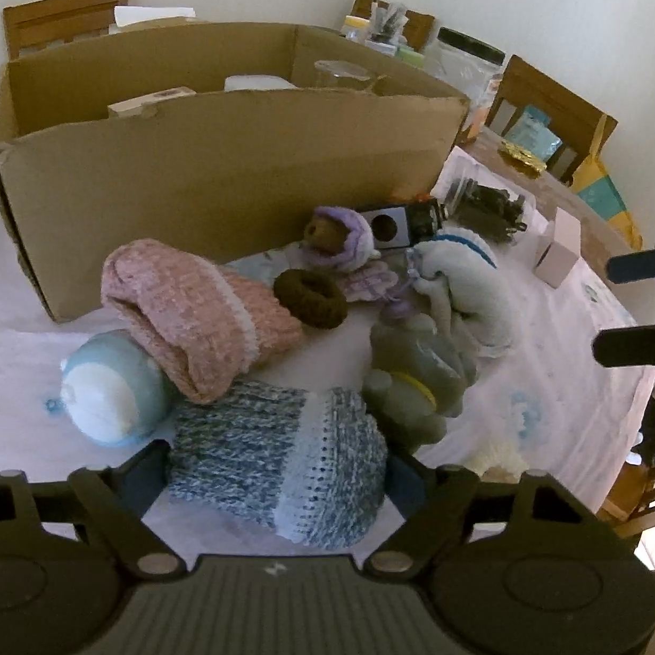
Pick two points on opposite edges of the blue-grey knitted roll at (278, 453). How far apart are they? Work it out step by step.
Physical size ~ 5.3 cm
Opposite edges: (272, 531), (284, 388)
Apparent size = sqrt((284 - 272)**2 + (531 - 388)**2) = 144 px
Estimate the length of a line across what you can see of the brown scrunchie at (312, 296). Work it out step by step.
Physical size ~ 4.0 cm
Opposite edges: (284, 271), (340, 324)
Apparent size = sqrt((340 - 284)**2 + (324 - 271)**2) = 77 px
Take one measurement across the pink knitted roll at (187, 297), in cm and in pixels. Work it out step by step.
Physical size ~ 6.6 cm
Opposite edges: (136, 240), (251, 367)
Apparent size = sqrt((251 - 136)**2 + (367 - 240)**2) = 171 px
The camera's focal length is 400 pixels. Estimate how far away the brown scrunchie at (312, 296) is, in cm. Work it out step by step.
Depth = focal length * physical size / apparent size = 400 * 4.0 / 77 = 20.8 cm
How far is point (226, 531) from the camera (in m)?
0.146
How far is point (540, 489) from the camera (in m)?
0.075
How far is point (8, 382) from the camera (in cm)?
16.6
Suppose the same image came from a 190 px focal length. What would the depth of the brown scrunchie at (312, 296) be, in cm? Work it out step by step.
Depth = focal length * physical size / apparent size = 190 * 4.0 / 77 = 9.9 cm
